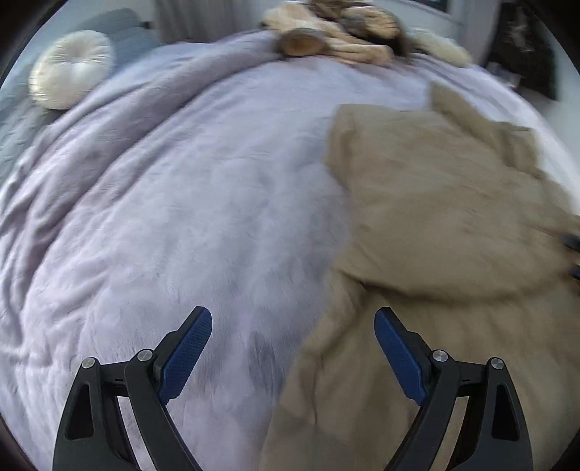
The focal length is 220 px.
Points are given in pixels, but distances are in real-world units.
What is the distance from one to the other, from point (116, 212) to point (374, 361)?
0.29 metres

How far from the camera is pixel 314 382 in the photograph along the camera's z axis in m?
0.11

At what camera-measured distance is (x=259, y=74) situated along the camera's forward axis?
357 mm

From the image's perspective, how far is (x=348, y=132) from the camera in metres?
0.17

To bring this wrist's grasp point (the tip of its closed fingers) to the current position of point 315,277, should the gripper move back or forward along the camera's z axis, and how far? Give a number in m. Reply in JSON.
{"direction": "forward", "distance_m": 0.028}

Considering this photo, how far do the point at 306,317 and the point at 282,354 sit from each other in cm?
2.9

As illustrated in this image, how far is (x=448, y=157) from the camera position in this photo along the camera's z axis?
14.4 cm

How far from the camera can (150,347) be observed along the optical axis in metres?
0.14

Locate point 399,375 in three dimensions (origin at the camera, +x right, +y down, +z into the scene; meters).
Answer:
(0.045, 0.053, 0.073)

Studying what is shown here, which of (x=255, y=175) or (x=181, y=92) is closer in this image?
(x=255, y=175)

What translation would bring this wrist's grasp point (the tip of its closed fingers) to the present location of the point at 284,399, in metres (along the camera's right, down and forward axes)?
(-0.003, 0.052, -0.024)

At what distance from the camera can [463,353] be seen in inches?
3.81

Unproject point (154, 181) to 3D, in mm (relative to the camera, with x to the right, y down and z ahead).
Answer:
(-163, -78, 226)

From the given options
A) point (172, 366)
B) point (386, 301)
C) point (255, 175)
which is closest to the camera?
point (172, 366)

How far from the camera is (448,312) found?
112 millimetres

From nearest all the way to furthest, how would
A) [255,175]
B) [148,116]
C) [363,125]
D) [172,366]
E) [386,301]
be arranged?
1. [172,366]
2. [386,301]
3. [363,125]
4. [255,175]
5. [148,116]

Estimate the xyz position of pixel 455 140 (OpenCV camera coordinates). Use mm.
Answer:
(156, -100, 151)

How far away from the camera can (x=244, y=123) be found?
0.26 meters

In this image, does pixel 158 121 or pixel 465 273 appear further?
pixel 158 121

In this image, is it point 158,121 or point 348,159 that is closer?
point 348,159

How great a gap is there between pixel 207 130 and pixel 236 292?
0.759ft

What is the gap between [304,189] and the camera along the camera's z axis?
20.0cm

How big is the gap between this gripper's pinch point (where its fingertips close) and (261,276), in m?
0.04

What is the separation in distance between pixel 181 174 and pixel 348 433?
10.91 inches

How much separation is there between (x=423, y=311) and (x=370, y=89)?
1.245 ft

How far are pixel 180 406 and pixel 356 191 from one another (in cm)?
20.5

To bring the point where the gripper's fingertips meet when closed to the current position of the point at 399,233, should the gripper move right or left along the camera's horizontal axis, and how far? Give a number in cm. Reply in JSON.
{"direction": "right", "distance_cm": 6.9}
